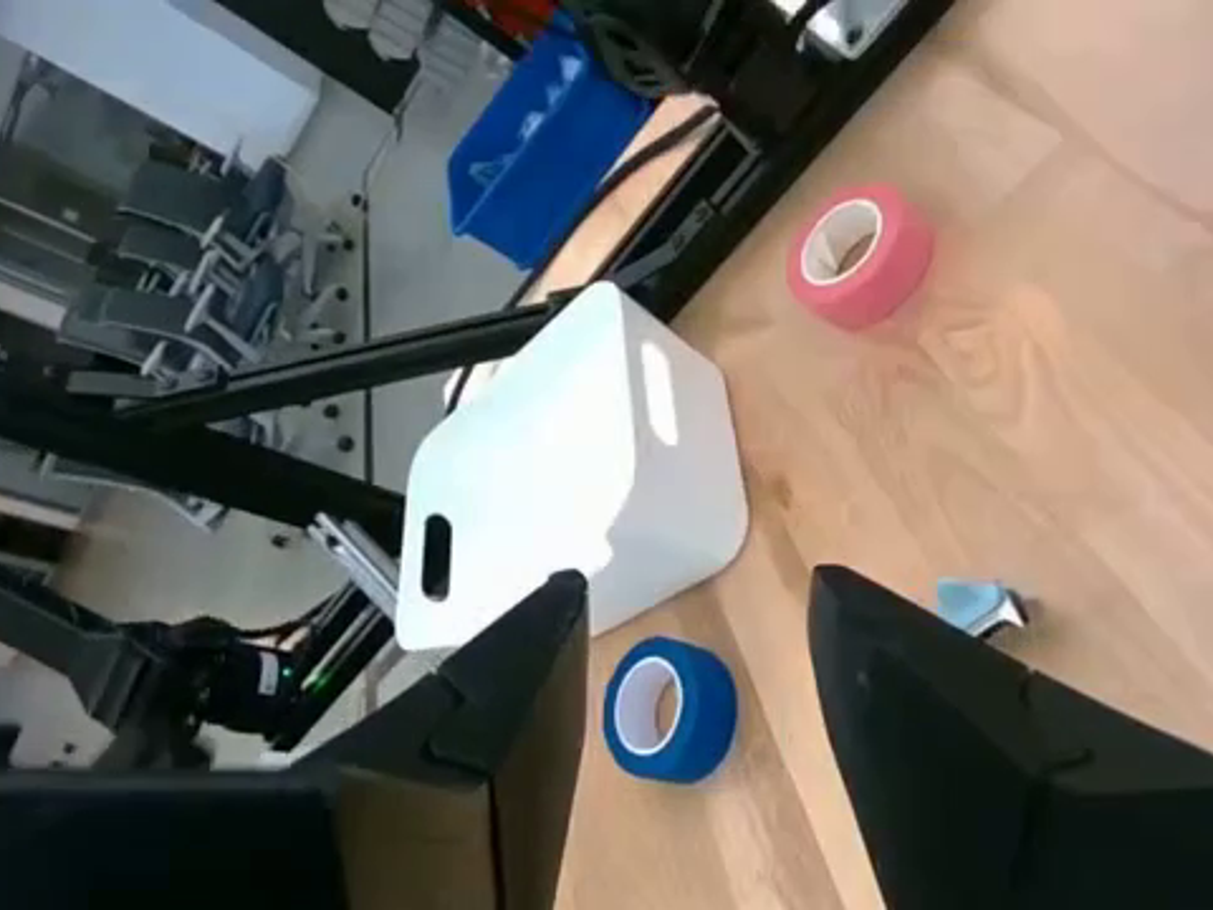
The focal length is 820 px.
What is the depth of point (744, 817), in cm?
33.3
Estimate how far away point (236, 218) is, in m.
3.940
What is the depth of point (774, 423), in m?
0.395
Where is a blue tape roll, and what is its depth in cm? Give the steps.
Location: (678, 754)
Edge pixels: (658, 779), (681, 642)
Apparent size = √((681 - 658)² + (779 - 642)²) = 139 px
Real size ≈ 5.8 cm
Distance = focal length · real size / apparent size = 820 · 5.8 / 139 = 34.2 cm
